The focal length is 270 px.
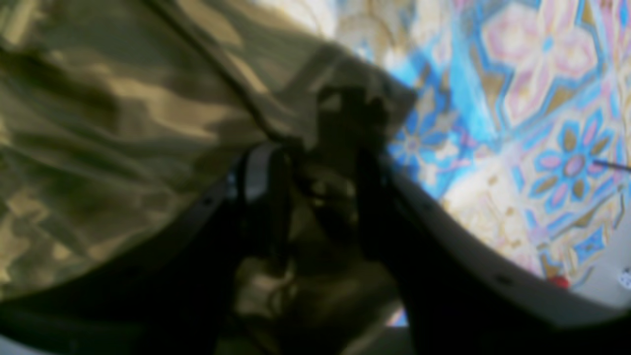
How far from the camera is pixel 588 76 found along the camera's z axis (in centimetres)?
16.4

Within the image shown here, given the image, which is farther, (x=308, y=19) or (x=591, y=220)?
(x=591, y=220)

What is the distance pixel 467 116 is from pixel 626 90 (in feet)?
0.381

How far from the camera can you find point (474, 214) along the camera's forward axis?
19.1cm

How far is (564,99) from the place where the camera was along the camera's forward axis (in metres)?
0.167

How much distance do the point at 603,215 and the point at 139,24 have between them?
332 mm

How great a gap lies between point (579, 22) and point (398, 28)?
10.9cm

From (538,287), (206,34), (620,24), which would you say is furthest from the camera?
(620,24)

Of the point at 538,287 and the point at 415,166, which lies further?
the point at 415,166

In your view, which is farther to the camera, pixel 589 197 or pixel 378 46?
pixel 589 197

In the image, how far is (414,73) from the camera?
147 mm

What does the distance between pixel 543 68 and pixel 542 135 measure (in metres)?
0.043

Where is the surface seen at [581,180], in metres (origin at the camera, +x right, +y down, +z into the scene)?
(0.194, 0.002, 0.194)

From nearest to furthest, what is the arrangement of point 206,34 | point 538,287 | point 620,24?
point 538,287 → point 206,34 → point 620,24

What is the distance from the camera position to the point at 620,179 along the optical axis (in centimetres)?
20.1

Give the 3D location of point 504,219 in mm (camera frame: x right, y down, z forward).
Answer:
(139, 30, 197)

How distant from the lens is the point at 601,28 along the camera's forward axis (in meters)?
0.154

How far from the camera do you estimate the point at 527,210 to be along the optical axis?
19.7cm

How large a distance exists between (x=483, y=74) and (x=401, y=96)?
5.1 cm

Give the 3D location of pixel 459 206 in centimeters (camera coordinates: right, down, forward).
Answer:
(9.9, 2.0, 18.6)

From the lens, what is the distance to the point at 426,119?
159 mm

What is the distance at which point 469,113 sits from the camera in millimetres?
161

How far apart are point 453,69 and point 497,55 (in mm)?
27
